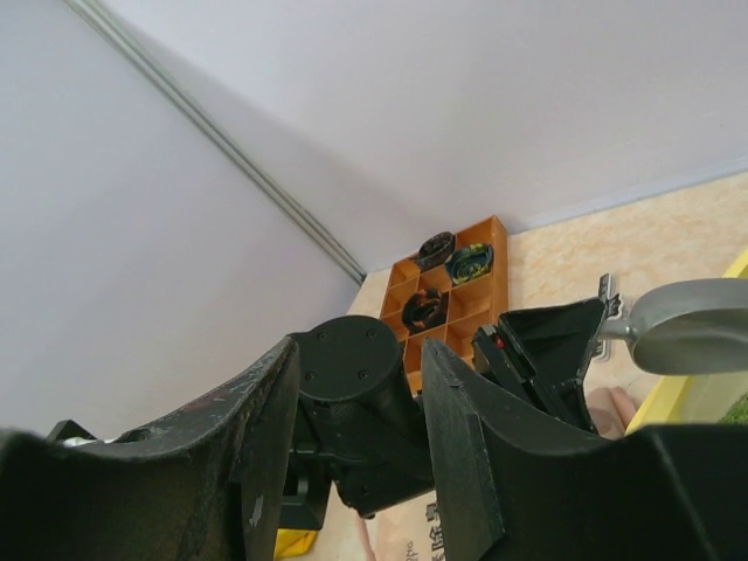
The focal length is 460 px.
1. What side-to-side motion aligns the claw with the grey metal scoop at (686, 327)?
Best guess: 20.5cm to the right.
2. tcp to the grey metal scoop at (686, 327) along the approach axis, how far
8.5cm from the fingertips.
